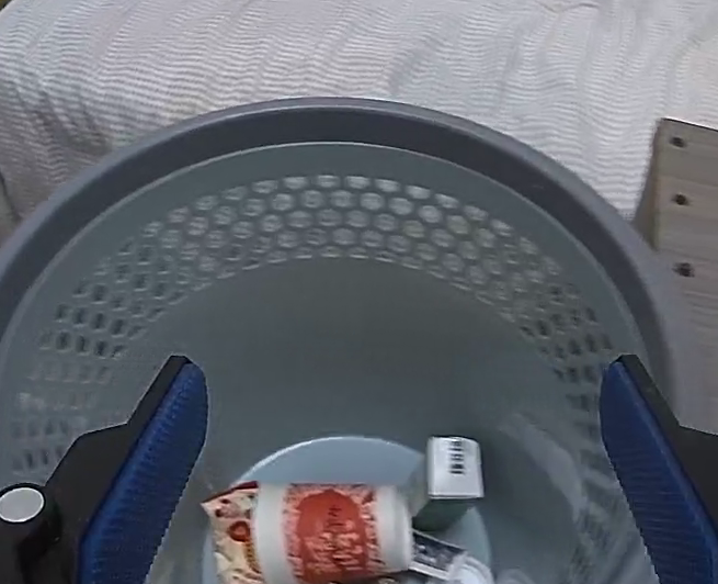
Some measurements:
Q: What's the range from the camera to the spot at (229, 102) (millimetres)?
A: about 525 millimetres
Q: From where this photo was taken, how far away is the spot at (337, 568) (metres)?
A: about 0.363 metres
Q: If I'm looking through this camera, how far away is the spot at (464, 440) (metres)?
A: about 0.382 metres
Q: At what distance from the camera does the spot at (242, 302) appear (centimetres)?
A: about 36.0 centimetres
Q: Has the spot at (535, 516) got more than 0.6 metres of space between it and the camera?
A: no
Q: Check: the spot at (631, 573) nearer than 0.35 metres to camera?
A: yes
